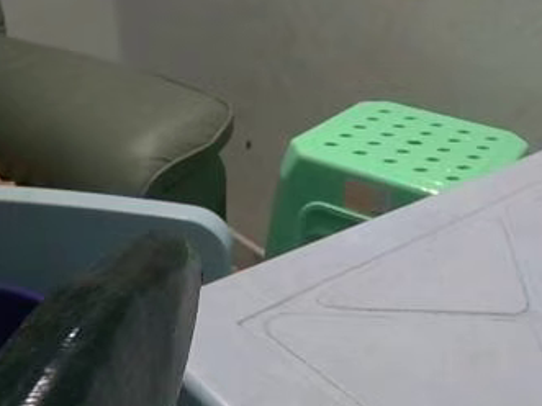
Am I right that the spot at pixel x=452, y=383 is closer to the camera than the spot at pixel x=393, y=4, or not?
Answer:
Yep.
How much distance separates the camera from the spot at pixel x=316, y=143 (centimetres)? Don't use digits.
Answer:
Eighty-two centimetres.
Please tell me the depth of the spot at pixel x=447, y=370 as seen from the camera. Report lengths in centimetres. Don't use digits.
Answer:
Twenty-three centimetres.
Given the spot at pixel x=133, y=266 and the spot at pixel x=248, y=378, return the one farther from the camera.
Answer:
The spot at pixel x=248, y=378.
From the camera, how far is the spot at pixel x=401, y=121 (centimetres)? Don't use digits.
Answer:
Eighty-seven centimetres.
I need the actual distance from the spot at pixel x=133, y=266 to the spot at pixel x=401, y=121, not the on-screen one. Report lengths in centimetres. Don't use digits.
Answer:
Eighty-two centimetres.
